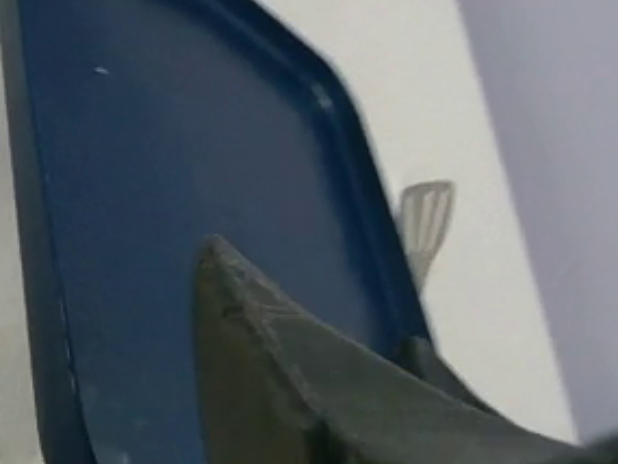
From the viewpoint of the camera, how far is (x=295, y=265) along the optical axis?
0.300 metres

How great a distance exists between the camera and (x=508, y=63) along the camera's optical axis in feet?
2.781

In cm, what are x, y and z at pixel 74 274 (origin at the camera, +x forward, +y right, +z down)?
(18.6, -4.7, 0.9)

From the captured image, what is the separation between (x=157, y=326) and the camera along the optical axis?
0.210 metres

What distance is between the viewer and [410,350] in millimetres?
319

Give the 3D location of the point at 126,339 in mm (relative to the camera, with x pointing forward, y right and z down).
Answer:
(194, -38, 22)

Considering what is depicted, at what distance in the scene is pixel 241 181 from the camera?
0.287 meters

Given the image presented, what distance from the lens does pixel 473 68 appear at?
0.821m

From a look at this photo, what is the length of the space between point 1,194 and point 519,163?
51.6cm

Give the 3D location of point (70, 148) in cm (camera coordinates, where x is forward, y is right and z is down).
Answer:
(20.6, -5.4, -1.9)

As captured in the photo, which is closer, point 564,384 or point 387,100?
point 387,100

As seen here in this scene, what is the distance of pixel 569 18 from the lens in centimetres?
80.8

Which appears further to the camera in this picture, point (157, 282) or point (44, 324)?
point (157, 282)

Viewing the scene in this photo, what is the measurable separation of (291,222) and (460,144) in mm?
497

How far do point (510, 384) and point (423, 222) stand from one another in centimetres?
15.0

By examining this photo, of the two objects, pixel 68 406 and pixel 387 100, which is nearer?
pixel 68 406

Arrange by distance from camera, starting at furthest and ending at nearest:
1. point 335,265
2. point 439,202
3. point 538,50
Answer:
1. point 538,50
2. point 439,202
3. point 335,265

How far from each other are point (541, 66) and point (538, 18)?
3.9 centimetres

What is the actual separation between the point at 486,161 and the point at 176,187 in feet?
1.941

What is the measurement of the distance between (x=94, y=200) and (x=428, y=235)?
53.6 centimetres

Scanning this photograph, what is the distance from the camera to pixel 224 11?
31.5 cm

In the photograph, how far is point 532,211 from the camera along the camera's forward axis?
2.820 ft

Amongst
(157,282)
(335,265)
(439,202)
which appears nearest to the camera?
(157,282)
